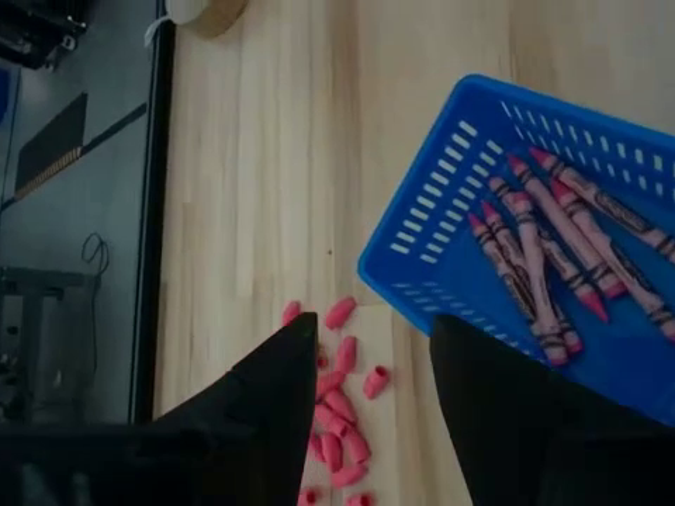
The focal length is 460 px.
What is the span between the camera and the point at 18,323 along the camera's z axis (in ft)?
9.598

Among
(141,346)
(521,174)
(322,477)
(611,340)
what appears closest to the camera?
(611,340)

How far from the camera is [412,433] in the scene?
0.267 meters

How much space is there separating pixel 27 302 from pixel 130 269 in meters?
0.858

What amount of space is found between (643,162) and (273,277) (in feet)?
0.864

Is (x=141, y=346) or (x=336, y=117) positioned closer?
(x=336, y=117)

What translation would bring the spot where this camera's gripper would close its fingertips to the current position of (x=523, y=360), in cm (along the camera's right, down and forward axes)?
(2.2, -0.1, -3.1)

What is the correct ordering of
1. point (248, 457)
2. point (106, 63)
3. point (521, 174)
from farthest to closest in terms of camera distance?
point (106, 63), point (521, 174), point (248, 457)

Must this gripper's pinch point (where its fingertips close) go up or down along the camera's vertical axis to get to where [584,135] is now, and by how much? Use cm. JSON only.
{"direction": "up", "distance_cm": 6.9}

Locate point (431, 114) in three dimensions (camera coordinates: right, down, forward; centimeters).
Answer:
(6.0, -8.9, 29.1)

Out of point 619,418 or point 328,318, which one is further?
point 328,318

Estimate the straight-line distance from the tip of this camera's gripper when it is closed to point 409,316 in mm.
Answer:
106

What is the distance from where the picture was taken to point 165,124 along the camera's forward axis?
1.724 ft

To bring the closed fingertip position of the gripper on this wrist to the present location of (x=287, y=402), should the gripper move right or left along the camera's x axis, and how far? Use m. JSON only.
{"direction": "left", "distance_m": 0.018}

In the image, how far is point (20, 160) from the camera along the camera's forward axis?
409.5 centimetres

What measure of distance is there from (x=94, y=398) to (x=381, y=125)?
8.797 ft

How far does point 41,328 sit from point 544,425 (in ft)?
12.008

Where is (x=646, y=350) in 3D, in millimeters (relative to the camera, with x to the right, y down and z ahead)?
(134, 42, 195)

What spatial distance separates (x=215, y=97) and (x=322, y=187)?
0.655ft

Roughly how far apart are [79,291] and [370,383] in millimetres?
3000

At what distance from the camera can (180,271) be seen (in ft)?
1.520

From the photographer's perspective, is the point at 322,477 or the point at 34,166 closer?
the point at 322,477

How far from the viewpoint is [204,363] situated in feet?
1.359

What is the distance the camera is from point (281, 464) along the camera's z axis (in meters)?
0.067

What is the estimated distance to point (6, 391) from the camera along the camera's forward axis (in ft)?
9.665

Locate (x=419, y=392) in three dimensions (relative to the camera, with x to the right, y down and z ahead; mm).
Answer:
(49, 83, 268)

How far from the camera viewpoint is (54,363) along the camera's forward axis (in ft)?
9.557
